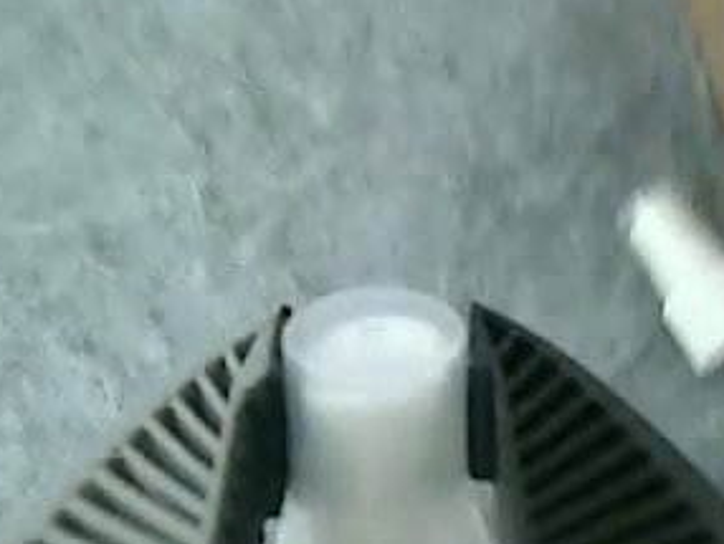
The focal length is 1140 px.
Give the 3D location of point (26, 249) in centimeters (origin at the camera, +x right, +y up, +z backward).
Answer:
(-9.6, 0.7, -33.6)

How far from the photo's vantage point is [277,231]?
1.074 feet

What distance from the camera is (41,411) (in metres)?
0.323

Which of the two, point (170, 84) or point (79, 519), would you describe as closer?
point (79, 519)

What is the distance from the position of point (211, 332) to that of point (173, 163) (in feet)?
0.169

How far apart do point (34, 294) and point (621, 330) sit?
16.5 cm

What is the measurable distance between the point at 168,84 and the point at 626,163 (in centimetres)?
13.6

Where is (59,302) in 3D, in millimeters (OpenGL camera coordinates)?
(-85, -8, -330)

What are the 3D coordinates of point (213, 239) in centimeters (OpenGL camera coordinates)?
(-4.2, 0.9, -32.8)

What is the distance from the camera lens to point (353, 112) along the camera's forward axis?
0.331 metres

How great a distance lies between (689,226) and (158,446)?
0.691 feet

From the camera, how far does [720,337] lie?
0.277 meters

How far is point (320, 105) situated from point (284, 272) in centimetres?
5.0

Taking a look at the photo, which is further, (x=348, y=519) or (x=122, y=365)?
(x=122, y=365)

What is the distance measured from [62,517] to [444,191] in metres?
0.230

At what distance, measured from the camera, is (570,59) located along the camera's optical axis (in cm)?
32.5

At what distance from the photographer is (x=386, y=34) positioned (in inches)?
13.17

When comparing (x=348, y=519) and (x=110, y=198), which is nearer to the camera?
(x=348, y=519)

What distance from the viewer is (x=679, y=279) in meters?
0.285

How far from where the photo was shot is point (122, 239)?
0.331 m

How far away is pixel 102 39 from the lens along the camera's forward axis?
34.7 cm
